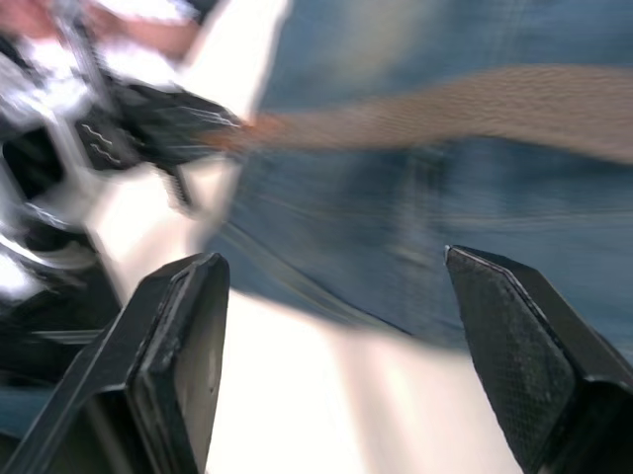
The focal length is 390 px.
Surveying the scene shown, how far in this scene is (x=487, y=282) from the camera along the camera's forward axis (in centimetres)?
7.8

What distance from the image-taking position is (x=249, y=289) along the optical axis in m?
0.247

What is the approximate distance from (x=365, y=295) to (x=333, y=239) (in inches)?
1.68

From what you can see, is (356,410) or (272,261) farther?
(272,261)

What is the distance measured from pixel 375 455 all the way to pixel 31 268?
279mm

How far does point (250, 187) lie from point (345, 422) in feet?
0.564

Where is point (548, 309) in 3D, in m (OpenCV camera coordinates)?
(0.039, 0.013, 0.063)

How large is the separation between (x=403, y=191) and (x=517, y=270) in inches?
5.21

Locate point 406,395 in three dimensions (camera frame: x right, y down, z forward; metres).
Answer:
(0.040, 0.071, 0.163)

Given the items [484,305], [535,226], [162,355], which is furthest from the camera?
[535,226]

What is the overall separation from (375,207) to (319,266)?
0.046 m

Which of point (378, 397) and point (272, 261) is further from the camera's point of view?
point (272, 261)

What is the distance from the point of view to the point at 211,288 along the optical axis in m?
0.078

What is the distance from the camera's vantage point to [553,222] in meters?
0.149

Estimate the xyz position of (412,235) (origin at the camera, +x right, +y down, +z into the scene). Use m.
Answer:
(0.049, 0.003, 0.190)

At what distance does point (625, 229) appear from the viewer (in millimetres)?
132

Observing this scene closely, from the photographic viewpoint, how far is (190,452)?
0.064m

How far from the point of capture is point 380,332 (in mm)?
182

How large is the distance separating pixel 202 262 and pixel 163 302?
1.6 cm

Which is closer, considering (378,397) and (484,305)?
(484,305)

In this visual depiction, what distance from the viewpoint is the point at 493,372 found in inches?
2.99

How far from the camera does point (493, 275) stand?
0.249 feet

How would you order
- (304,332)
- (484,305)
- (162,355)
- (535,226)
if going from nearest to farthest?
1. (162,355)
2. (484,305)
3. (535,226)
4. (304,332)
